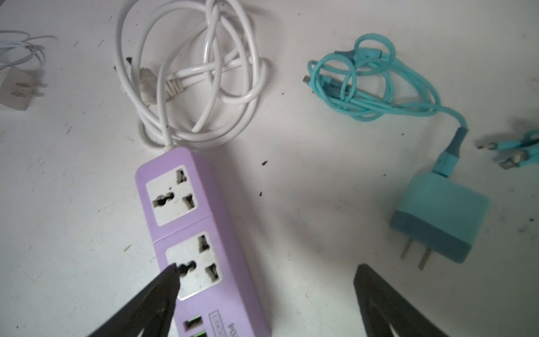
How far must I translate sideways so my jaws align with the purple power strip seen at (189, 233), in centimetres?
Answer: left: 5.8 cm
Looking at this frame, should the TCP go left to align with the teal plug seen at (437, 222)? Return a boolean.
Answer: false
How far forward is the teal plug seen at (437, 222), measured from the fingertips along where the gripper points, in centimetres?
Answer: 3.6 cm
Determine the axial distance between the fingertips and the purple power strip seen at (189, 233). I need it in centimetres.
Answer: 3.9 cm
